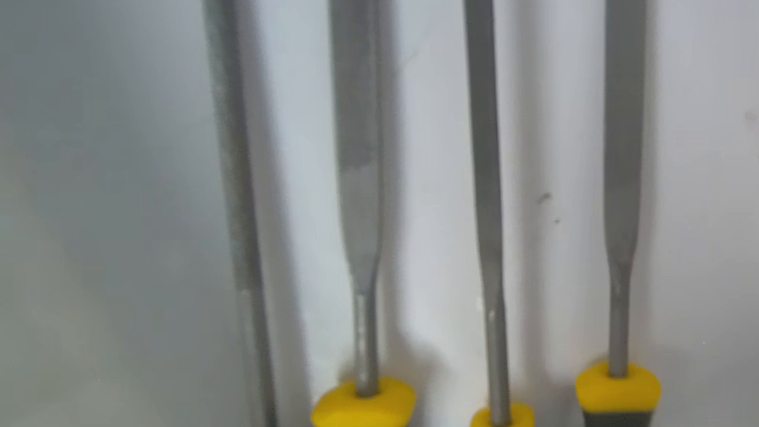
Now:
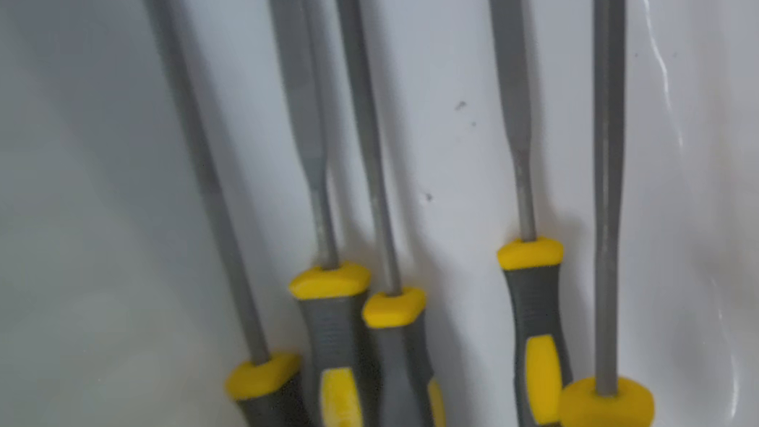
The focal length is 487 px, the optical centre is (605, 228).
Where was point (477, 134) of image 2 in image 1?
[569, 238]
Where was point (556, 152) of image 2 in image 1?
[662, 266]
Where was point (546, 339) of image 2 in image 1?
out of view
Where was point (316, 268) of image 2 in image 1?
[350, 394]
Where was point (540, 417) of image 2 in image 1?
out of view
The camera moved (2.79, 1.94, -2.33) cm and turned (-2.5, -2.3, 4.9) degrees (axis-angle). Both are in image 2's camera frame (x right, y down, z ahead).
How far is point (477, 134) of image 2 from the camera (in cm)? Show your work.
In image 1: (569, 238)
Lens distortion: small
Corrected for the turn = (569, 238) rotated by (2.5, 2.3, -4.9) degrees = (589, 219)
Shift in x = 589 − 477 = 112 px
Pixels from centre = 589 − 605 = -16 px
Depth = (focal length × move right − pixels from centre × move ahead) / shift = (487 × 2.79 − (-16) × (-2.33)) / 112 = (1358.73 − 37.28) / 112 = 1321.45 / 112 = 11.8 cm
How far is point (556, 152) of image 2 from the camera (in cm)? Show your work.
In image 1: (662, 266)
Lens distortion: small
Corrected for the turn = (662, 266) rotated by (2.5, 2.3, -4.9) degrees = (684, 239)
Shift in x = 684 − 556 = 128 px
Pixels from centre = 684 − 605 = 79 px
Depth = (focal length × move right − pixels from centre × move ahead) / shift = (487 × 2.79 − 79 × (-2.33)) / 128 = (1358.73 − (-184.07)) / 128 = 1542.8 / 128 = 12.1 cm
